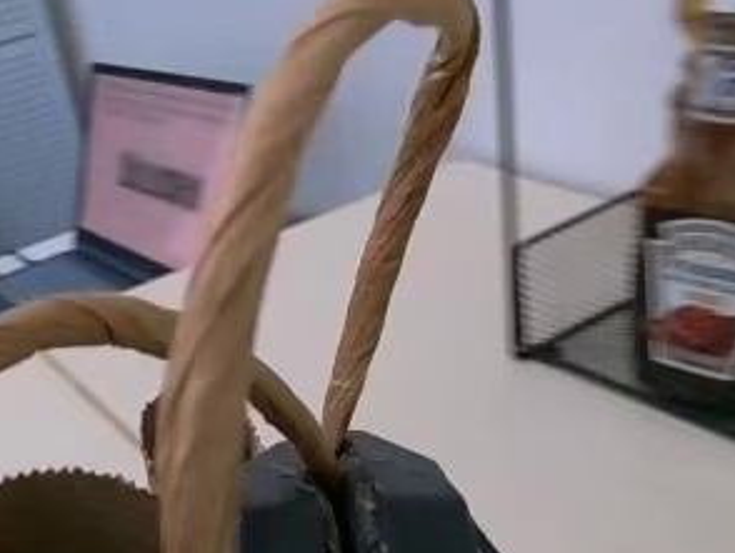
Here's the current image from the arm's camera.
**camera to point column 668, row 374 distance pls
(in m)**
0.475 m

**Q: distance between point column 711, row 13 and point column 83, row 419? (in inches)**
13.8 in

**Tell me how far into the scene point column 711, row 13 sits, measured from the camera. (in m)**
0.417 m

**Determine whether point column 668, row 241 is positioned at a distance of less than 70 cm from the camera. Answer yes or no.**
Yes

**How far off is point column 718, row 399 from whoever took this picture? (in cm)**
46.6 cm

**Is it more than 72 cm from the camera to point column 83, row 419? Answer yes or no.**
No

